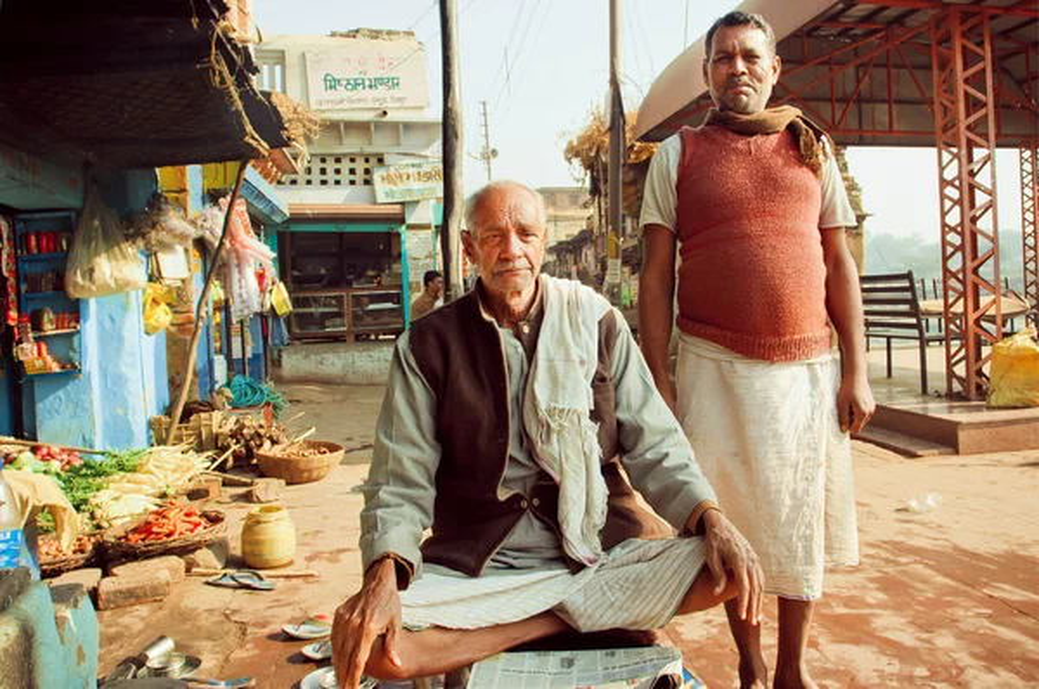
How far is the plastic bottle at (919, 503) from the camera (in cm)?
498.4
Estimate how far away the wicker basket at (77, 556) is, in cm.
447.7
